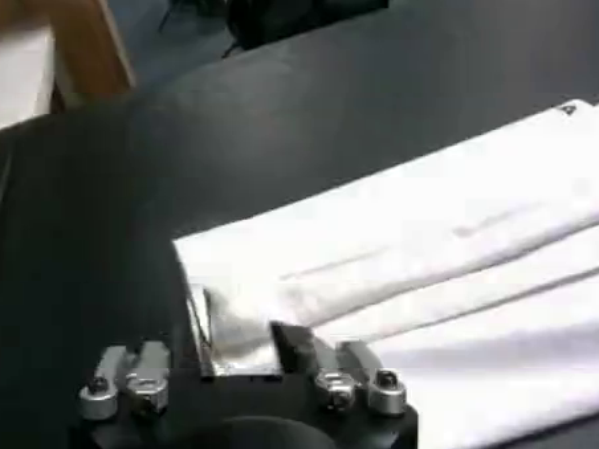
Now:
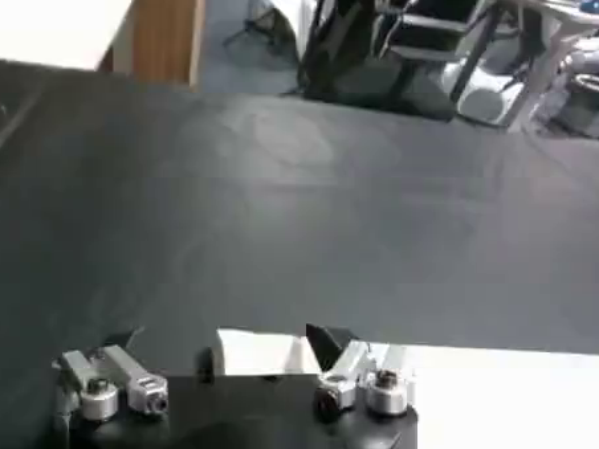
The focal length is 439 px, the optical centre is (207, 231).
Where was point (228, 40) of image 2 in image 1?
[162, 23]
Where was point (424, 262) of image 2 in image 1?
[319, 142]
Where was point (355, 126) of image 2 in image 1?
[254, 63]
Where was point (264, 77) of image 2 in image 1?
[207, 42]
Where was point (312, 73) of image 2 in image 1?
[239, 23]
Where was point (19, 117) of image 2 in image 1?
[6, 173]
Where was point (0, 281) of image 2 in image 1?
[39, 276]
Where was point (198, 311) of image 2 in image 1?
[168, 240]
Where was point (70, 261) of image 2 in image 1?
[78, 247]
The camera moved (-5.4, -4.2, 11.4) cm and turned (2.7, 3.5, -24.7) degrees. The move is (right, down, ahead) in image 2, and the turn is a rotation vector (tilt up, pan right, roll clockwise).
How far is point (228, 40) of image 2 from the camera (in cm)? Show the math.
In image 1: (162, 23)
Lens distortion: small
Corrected for the turn = (162, 23) rotated by (-2.7, -3.5, 24.7) degrees = (222, 41)
Parallax in x = 222 − 228 = -6 px, too small to triangulate
Estimated depth ≈ 329.6 cm
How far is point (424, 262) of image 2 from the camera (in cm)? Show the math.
In image 1: (319, 142)
Lens distortion: small
Corrected for the turn = (319, 142) rotated by (-2.7, -3.5, 24.7) degrees = (313, 212)
Parallax in x = 313 − 424 = -111 px
Pixels from centre = 313 − 207 = 106 px
Depth = (focal length × move right − pixels from centre × move ahead) ÷ parallax = (439 × (-5.4) − 106 × 11.4) ÷ (-111) = (-2370.6 − 1208.4) ÷ (-111) = -3579 ÷ (-111) = 32.2 cm
